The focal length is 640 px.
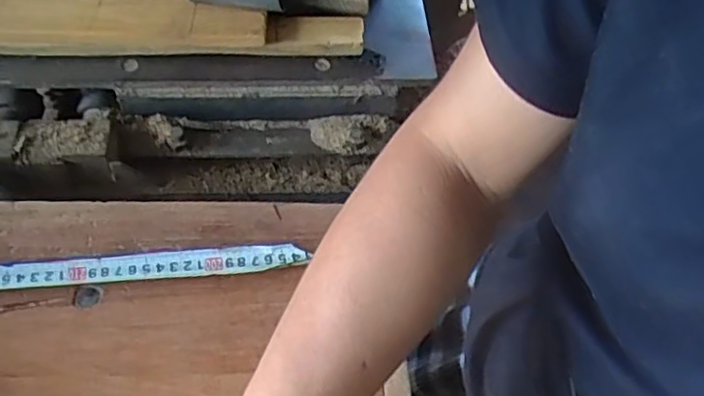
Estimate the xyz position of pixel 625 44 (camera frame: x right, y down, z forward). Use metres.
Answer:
(0.079, -0.045, 0.192)

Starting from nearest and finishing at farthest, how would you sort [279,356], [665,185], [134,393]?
1. [665,185]
2. [279,356]
3. [134,393]

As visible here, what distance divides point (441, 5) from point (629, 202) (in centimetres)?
148.4

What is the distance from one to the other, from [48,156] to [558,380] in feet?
1.637

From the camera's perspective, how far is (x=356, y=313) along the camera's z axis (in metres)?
0.288

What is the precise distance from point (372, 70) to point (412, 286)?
404 millimetres

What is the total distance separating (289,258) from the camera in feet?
1.546

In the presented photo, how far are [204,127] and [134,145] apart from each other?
0.254ft

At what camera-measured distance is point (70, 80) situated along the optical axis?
2.049 ft

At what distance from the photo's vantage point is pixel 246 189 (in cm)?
67.9

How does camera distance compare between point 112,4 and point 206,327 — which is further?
point 112,4

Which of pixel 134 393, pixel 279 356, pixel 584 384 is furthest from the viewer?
pixel 134 393

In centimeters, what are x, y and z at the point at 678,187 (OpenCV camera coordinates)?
(9.0, -0.3, 18.5)

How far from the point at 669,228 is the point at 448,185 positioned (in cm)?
12.7

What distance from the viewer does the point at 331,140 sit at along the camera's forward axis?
67.8 centimetres

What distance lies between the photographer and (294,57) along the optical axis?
2.137 ft

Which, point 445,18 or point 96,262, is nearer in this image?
point 96,262

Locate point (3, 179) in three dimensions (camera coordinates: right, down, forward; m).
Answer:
(-0.352, -0.018, 0.618)

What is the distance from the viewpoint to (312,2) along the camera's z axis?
665 millimetres

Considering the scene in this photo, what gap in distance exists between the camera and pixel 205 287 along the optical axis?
454 millimetres

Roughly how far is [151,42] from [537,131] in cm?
45.5

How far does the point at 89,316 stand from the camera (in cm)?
43.7

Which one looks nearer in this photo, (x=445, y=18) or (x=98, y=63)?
(x=98, y=63)
